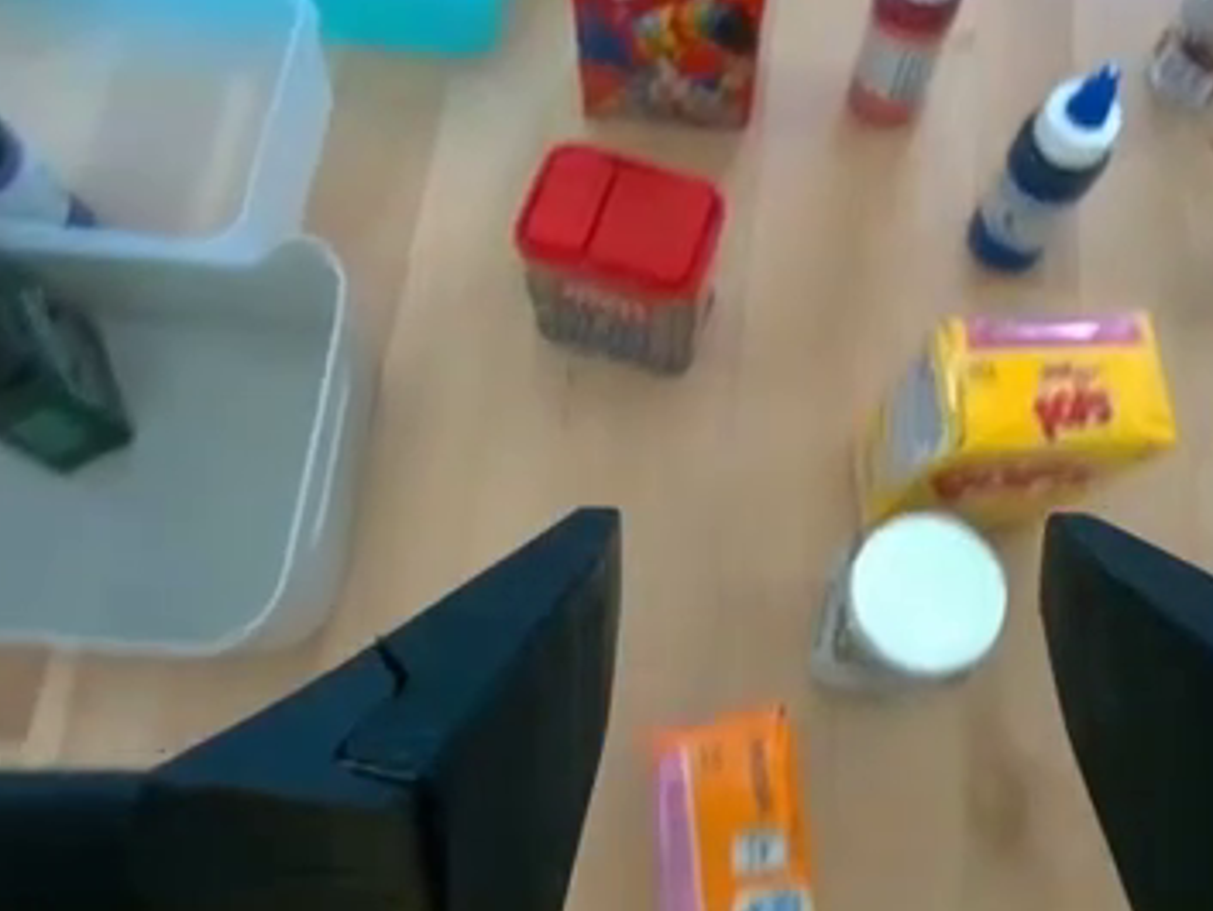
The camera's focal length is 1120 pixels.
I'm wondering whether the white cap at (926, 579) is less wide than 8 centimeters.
Yes
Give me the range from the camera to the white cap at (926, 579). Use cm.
31.7 centimeters or so.
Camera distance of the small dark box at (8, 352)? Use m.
Somewhere near 0.352 meters.
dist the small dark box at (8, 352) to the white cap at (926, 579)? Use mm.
approx 295 millimeters
